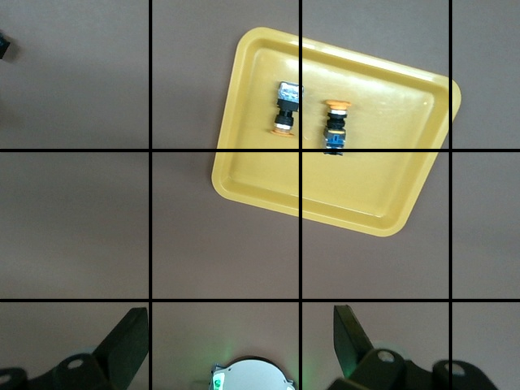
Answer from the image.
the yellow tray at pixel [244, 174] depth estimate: 54cm
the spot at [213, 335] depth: 66cm
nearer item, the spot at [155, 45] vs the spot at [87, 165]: The spot at [155, 45]
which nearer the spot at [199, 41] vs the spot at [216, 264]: The spot at [199, 41]
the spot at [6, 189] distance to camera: 57cm
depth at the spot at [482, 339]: 63cm
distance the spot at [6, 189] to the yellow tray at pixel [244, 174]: 44cm
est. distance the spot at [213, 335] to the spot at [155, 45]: 56cm
